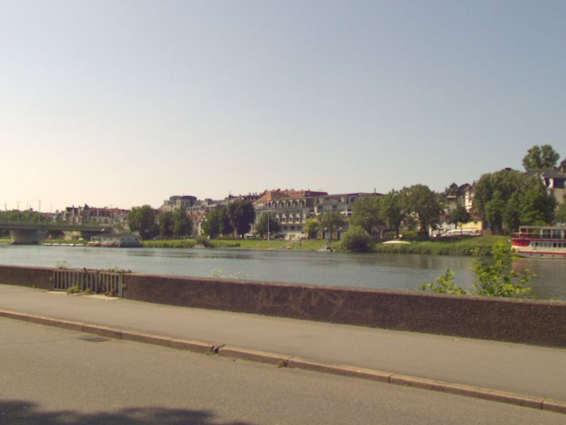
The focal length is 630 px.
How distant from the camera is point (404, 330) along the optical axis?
33.1ft

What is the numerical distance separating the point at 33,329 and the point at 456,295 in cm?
701

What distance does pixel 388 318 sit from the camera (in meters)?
10.3

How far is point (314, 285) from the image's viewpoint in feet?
37.1

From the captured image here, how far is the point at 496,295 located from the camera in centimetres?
951

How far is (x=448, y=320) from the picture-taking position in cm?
968

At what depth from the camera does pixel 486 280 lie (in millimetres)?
10756

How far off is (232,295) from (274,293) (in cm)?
105

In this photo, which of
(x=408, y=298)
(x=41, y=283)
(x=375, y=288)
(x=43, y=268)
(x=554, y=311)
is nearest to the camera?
(x=554, y=311)

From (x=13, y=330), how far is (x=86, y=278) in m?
5.05

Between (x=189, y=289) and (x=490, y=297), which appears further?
(x=189, y=289)

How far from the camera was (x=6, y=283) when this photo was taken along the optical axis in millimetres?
17788

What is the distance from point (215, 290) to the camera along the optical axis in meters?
12.6

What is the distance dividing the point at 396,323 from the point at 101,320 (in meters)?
5.13

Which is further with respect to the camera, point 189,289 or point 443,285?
point 189,289

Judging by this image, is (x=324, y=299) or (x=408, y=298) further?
(x=324, y=299)

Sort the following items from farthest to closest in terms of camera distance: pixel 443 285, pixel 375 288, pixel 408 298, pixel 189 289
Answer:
pixel 189 289 → pixel 443 285 → pixel 375 288 → pixel 408 298

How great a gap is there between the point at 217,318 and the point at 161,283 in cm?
275

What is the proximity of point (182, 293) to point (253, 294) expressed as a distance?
6.46 feet

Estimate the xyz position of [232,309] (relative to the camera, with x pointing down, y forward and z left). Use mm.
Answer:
(1853, 12333, 1008)

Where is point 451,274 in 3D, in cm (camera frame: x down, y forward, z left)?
(111, 1172, -304)

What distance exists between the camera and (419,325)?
9934 mm

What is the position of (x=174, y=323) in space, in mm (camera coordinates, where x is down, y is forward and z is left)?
(1873, 10811, 1890)
